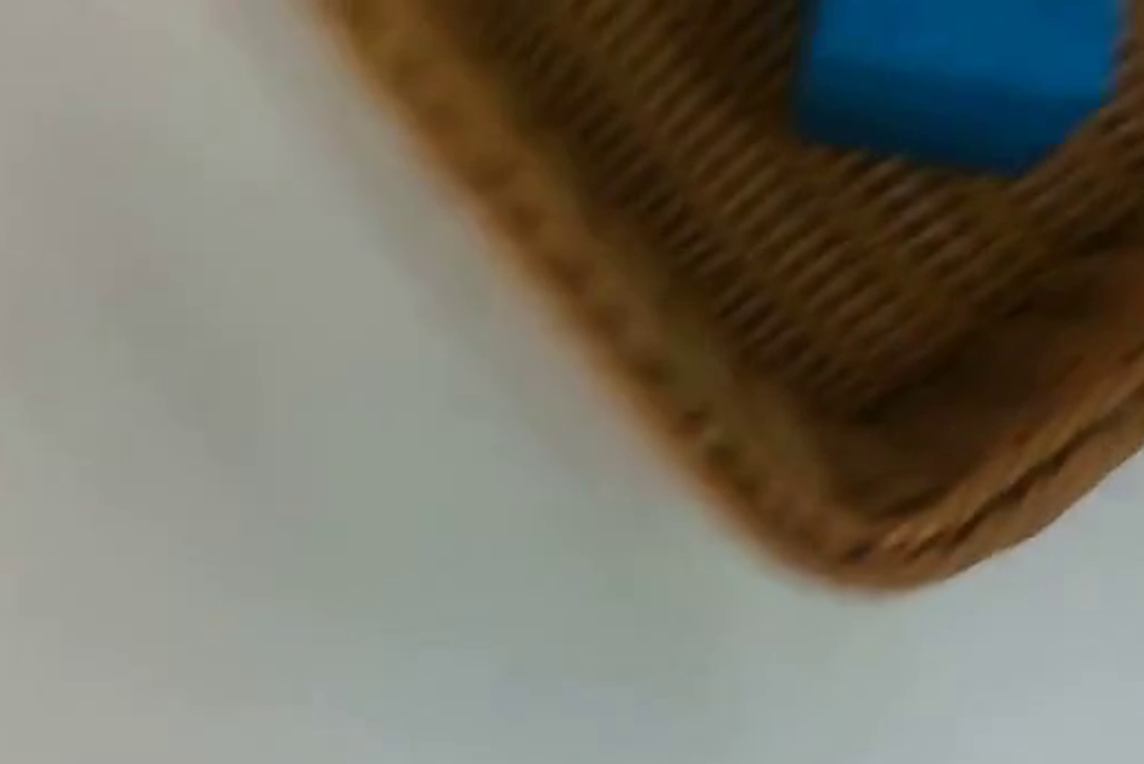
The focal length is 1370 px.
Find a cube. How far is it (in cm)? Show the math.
Location: (957, 77)
Edge pixels: (793, 88), (1113, 88)
Size in pixels = 1113 − 793 = 320 px
Real size ≈ 5.6 cm
Depth = focal length × real size ÷ size in pixels = 1370 × 5.6 ÷ 320 = 24.0 cm
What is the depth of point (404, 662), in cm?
30.6
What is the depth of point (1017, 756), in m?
0.308
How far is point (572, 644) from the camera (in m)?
0.306
